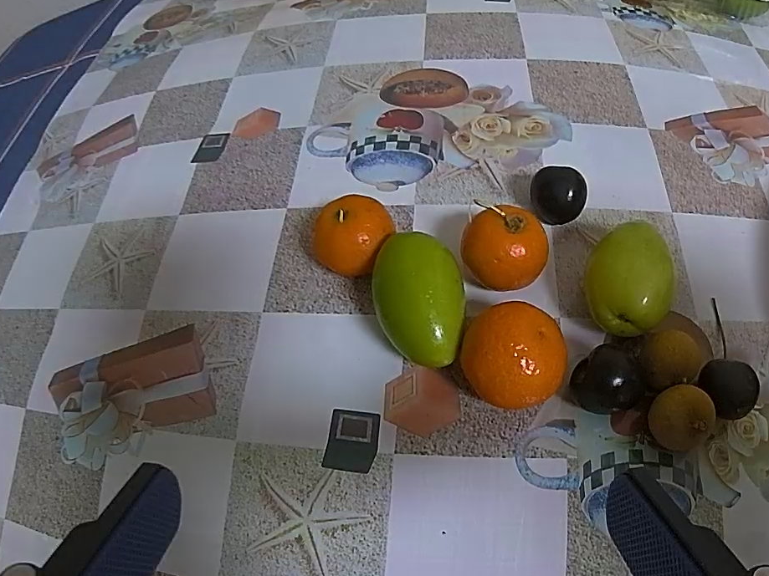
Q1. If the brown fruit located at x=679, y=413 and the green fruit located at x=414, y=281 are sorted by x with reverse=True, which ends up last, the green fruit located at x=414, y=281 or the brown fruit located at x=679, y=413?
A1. the green fruit

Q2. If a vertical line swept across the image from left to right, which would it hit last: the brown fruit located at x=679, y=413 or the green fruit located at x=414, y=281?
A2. the brown fruit

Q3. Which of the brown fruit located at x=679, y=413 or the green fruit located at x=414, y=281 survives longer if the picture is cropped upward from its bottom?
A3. the green fruit

